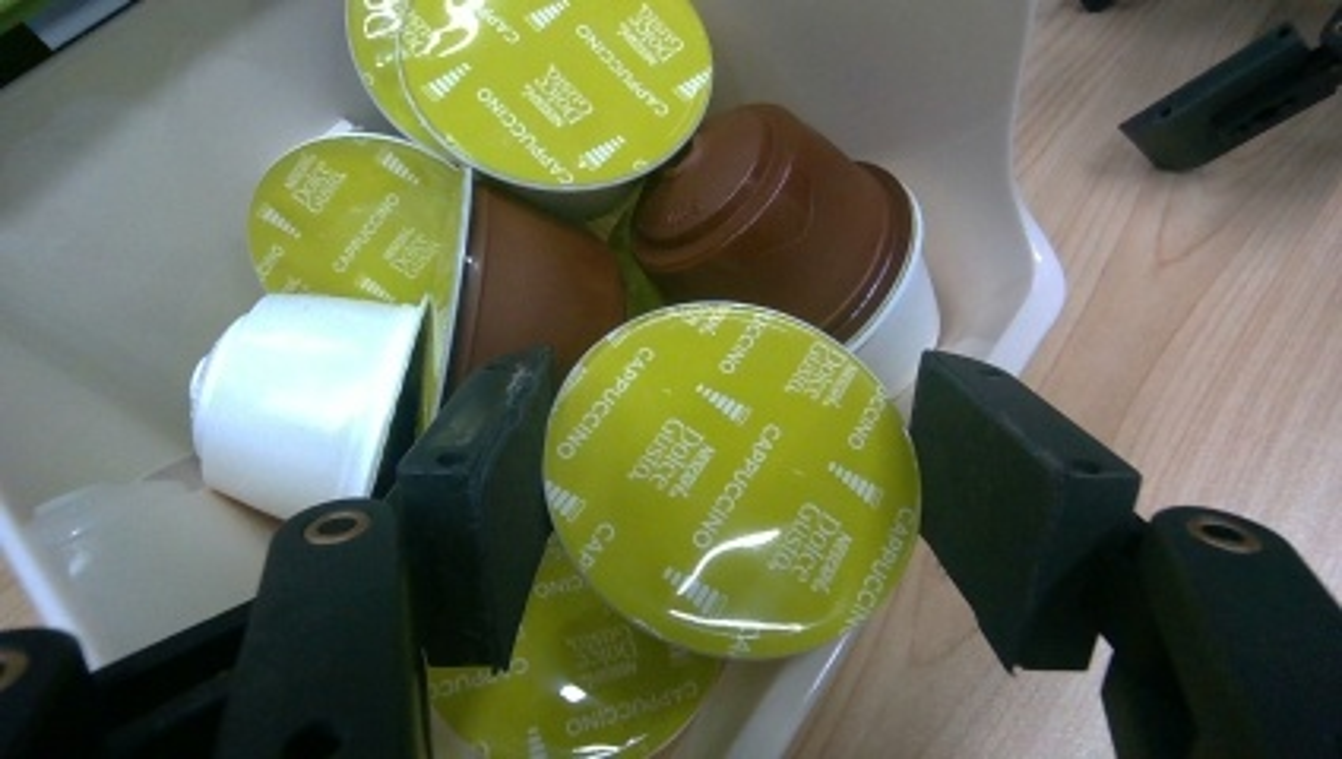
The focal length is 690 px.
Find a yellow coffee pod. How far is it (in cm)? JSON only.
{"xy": [732, 466], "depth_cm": 8.4}
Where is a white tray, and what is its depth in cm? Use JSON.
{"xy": [150, 118], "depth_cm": 13.0}
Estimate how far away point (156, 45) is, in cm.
12.5
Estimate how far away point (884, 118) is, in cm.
12.8
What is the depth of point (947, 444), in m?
0.089
